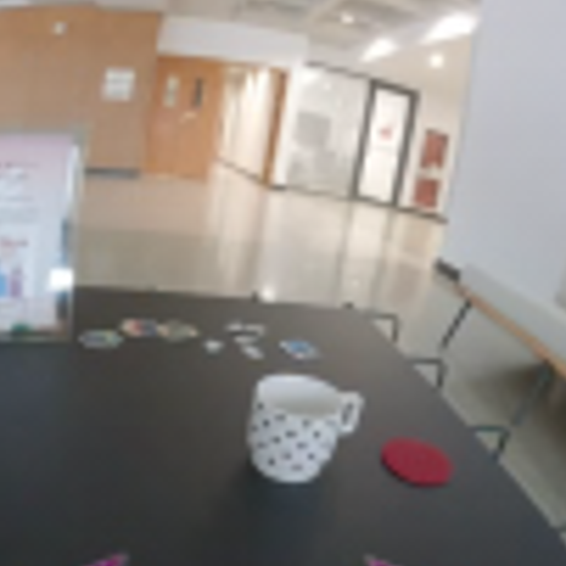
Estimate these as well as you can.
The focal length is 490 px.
Which of the white sign stand seen at [2, 232] and the white patterned mug seen at [299, 428] is at the front, depth-wise? -> The white patterned mug
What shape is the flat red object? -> It is round, like a disc.
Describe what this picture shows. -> A white mug with dark spots stands on a dark table near a flat red disc, some small flat items and a sign in a stand, with a bench and a wide hallway with a shiny floor and doors beyond.
Could you check which is nearer to the camera, the spot at [428, 19] or the spot at [495, 423]? -> The spot at [495, 423]
How far from the camera would you say the spot at [109, 165] is (feet)? -> 23.7ft
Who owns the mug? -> The photo doesn't show who owns the mug, so I can't tell.
